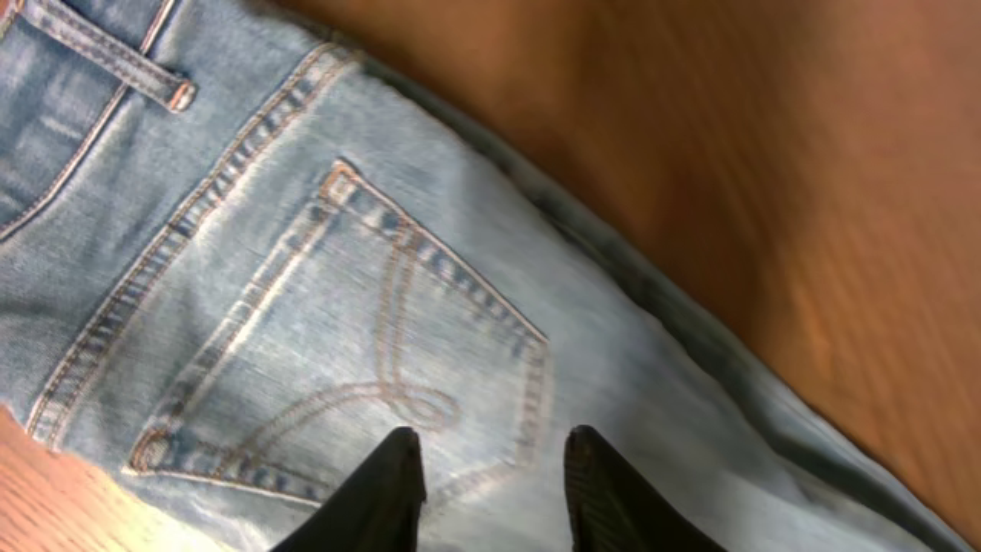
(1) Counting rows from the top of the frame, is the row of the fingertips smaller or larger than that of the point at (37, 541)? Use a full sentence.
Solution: The row number is smaller for the fingertips.
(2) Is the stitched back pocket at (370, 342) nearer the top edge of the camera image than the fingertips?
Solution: Yes.
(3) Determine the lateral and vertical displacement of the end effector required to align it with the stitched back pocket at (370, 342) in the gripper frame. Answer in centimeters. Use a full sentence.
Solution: Aligning the claw with the stitched back pocket at (370, 342) in the end effector's frame takes 5.0 cm to the left and 4.1 cm down.
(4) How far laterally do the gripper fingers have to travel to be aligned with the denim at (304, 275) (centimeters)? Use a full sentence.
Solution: The arm's lateral step to align the jaws with the denim at (304, 275) is 7.2 cm to the left.
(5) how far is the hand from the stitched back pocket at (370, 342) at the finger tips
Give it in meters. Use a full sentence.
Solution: Measured at the fingertips, my distance to the stitched back pocket at (370, 342) is 0.117 m.
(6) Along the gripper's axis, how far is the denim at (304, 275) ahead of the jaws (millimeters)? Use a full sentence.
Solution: Along the tool axis, the denim at (304, 275) sits beyond the tool tip by 99 mm.
